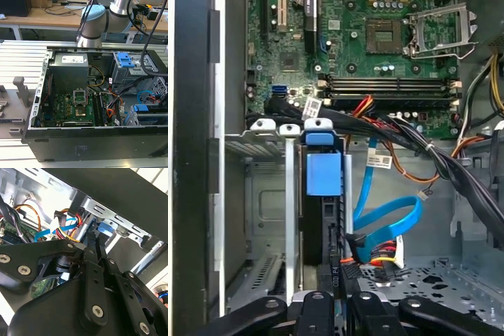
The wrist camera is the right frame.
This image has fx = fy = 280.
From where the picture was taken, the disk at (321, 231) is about 17.7 cm away.
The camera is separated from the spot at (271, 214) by 32.0 cm.
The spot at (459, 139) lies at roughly 31.6 cm from the camera.
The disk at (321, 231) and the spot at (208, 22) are 14.1 cm apart.
